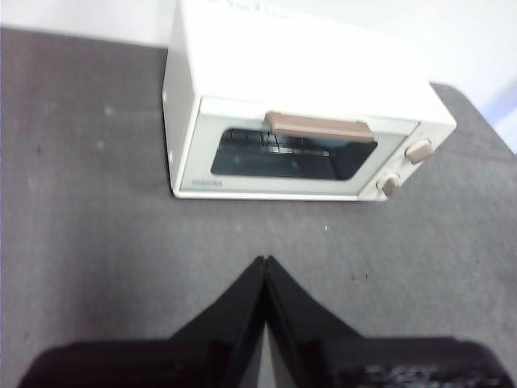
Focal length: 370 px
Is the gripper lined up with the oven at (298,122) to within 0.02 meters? No
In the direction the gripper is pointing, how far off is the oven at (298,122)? Around 30.7 centimeters
